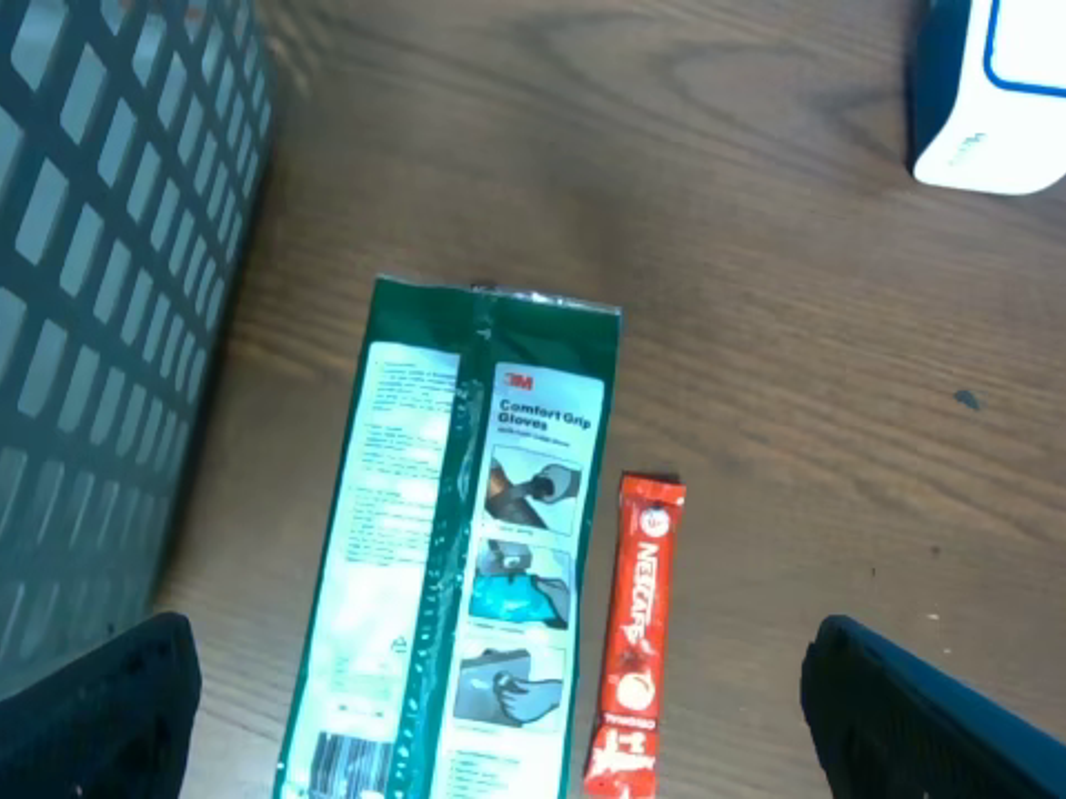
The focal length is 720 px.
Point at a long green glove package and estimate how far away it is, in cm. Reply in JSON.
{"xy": [434, 695], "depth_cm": 34.2}
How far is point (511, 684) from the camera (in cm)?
34.5
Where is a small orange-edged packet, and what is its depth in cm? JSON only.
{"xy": [651, 535], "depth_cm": 37.2}
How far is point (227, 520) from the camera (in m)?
0.371
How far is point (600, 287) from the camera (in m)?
0.415
